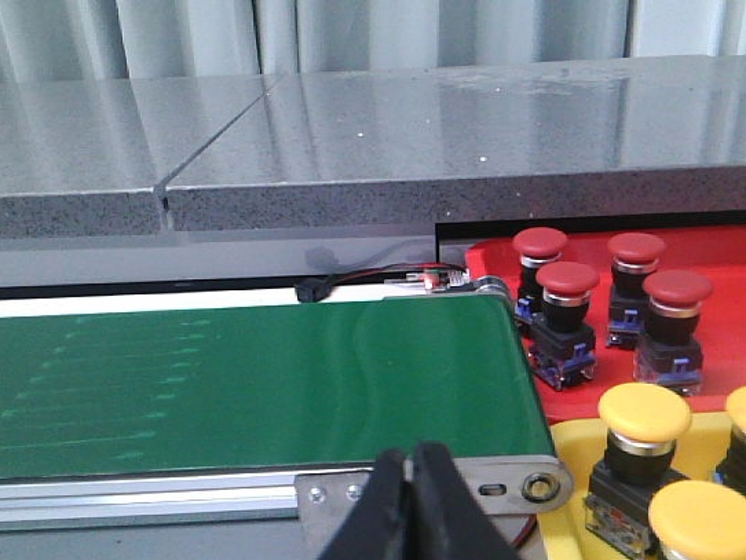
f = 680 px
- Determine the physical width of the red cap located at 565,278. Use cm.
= 3.7
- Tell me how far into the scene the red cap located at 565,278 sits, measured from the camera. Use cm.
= 41.4
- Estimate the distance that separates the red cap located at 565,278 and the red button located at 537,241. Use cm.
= 5.9
